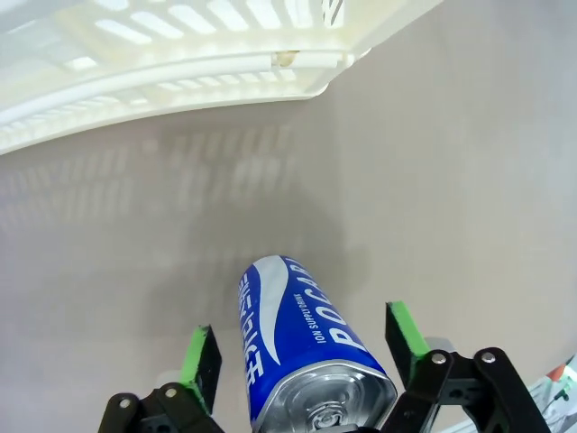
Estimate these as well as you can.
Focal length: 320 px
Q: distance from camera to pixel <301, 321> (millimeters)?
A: 124
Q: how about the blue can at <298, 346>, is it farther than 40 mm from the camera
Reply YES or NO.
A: YES.
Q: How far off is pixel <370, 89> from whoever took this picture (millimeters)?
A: 214
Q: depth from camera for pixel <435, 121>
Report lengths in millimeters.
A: 227
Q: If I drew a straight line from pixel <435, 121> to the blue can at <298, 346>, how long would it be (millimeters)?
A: 204
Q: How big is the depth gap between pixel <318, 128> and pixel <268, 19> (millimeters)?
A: 129
